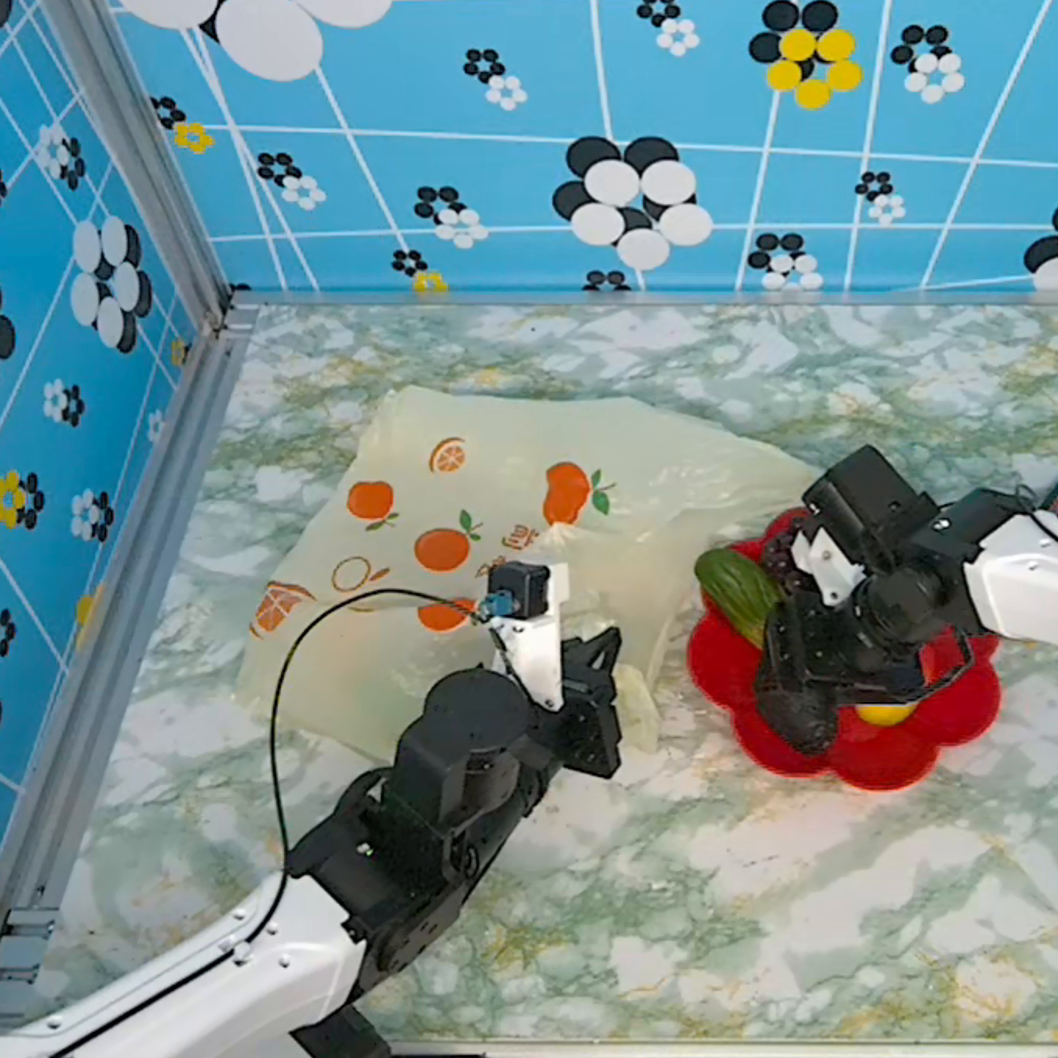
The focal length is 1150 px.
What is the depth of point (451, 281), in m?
1.25
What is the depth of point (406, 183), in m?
1.17
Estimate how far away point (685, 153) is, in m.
1.14
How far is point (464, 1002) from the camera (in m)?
0.80
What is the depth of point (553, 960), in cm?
82.1
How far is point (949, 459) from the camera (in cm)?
109.6
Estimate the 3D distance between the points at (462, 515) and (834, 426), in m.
0.37
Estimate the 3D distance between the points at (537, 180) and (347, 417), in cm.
30.4
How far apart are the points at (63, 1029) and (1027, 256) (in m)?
1.06
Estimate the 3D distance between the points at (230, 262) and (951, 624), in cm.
90.2
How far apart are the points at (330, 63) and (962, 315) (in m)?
0.68
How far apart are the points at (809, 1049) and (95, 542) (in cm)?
75.6
